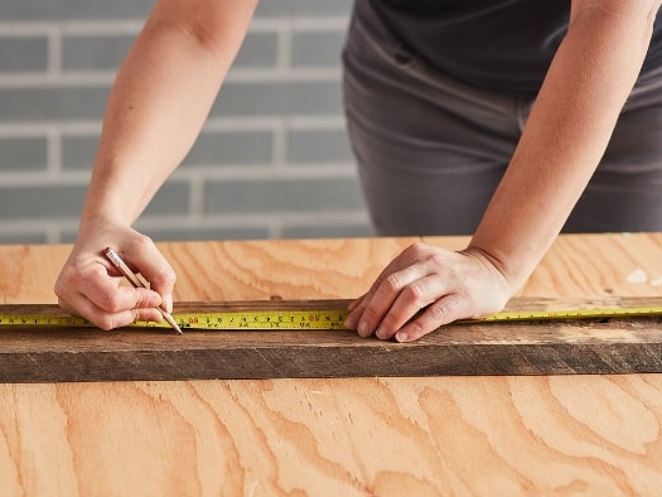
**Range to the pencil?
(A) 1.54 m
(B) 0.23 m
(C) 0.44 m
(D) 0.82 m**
(A) 1.54 m

